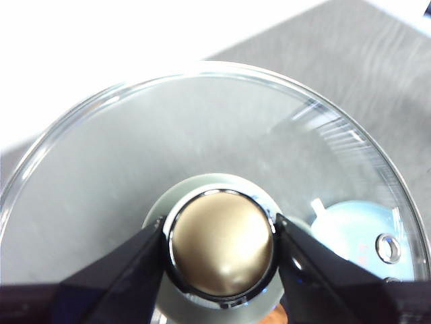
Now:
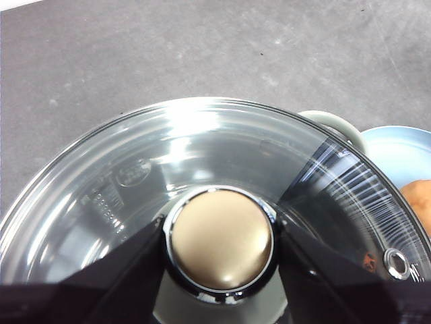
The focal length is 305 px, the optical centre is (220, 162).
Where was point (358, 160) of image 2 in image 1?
hidden
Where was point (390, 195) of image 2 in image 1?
hidden
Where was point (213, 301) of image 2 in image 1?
moved
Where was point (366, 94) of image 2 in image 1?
[336, 171]
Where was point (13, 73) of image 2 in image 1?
[83, 174]
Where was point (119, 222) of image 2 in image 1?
hidden
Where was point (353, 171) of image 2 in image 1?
hidden
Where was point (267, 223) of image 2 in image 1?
moved
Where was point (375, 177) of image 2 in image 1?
hidden
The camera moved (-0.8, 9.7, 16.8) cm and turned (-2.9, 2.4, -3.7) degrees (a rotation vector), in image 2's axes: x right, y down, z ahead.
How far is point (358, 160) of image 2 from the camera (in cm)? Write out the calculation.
Same point in image 1: hidden, so can't triangulate
Depth by eye ~ 20.2 cm
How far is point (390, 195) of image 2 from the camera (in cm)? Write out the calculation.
Same point in image 1: hidden, so can't triangulate
Depth by eye ~ 19.1 cm
